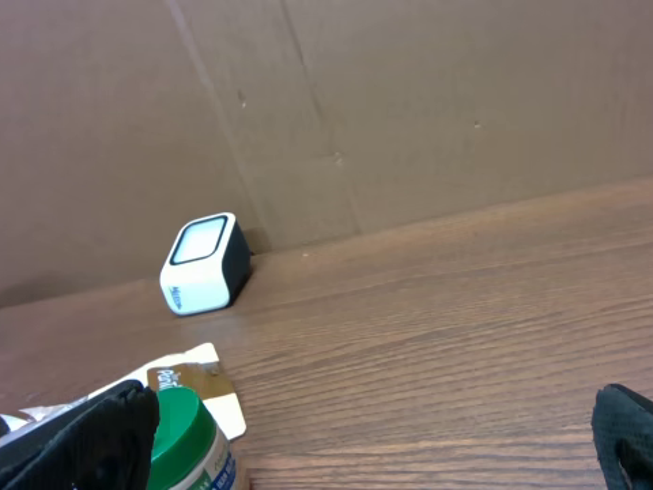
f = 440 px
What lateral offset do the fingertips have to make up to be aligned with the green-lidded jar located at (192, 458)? Left 0.112 m
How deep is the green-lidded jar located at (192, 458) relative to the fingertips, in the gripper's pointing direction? 0.107 m
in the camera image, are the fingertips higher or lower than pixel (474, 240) Lower
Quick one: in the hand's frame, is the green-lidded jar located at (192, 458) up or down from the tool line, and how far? Down 0.148 m
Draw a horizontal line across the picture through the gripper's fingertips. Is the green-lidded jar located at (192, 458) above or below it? Below
